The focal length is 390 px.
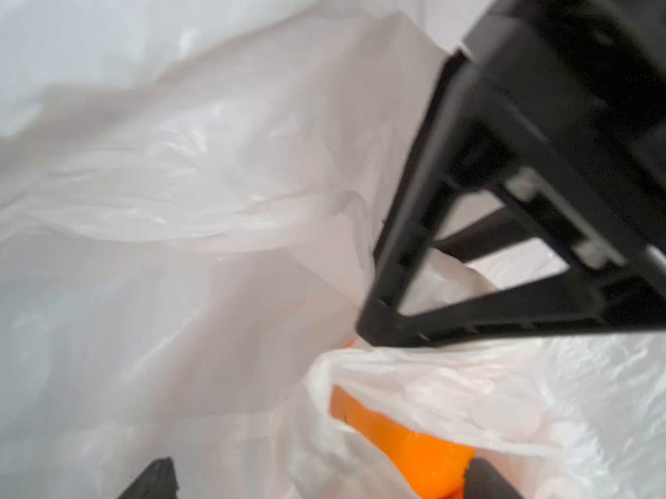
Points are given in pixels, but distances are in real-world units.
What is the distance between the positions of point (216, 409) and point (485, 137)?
0.18 metres

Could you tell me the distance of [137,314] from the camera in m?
0.21

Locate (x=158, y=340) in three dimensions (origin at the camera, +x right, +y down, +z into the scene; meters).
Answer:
(-0.095, 0.046, 0.206)

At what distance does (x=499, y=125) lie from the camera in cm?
7.5

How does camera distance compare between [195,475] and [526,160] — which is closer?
[526,160]

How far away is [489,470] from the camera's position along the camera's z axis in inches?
3.38

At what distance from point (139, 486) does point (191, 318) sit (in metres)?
0.14

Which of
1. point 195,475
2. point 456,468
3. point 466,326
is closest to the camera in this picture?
point 466,326

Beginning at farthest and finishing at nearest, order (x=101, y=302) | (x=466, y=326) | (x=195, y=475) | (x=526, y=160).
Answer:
(x=101, y=302) > (x=195, y=475) > (x=466, y=326) > (x=526, y=160)

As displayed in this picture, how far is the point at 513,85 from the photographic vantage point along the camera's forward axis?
0.07 meters

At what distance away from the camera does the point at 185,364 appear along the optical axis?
20.4 cm

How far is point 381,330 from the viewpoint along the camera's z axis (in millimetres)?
127

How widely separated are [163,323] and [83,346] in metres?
0.04

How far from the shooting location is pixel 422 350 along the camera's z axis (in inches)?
5.11

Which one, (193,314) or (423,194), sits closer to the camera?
(423,194)

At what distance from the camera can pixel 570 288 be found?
0.10 metres

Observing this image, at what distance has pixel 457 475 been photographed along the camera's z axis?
0.16m

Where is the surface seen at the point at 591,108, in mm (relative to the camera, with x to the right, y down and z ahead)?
(45, -23, 71)

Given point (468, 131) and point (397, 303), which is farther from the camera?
point (397, 303)

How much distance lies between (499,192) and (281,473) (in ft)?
0.55

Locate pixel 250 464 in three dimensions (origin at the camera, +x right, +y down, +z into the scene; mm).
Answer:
(-42, 101, 190)

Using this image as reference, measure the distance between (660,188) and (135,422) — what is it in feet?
0.71

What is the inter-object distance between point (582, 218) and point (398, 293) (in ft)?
0.17
